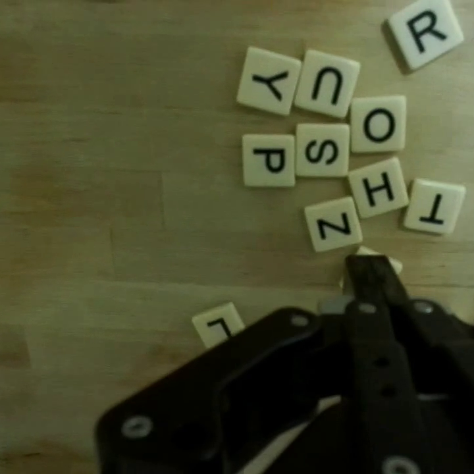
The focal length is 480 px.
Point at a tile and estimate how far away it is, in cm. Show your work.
Position in the image: (330, 71)
Opposite edges: (319, 112), (334, 55)
Size in the image = √((334 - 319)² + (112 - 55)²) = 59 px
Real size ≈ 1.9 cm
Distance from the camera = focal length × real size / size in the image = 480 × 1.9 / 59 = 15.5 cm
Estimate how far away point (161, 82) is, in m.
0.17
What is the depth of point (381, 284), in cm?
14.3
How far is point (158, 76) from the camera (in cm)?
16.7
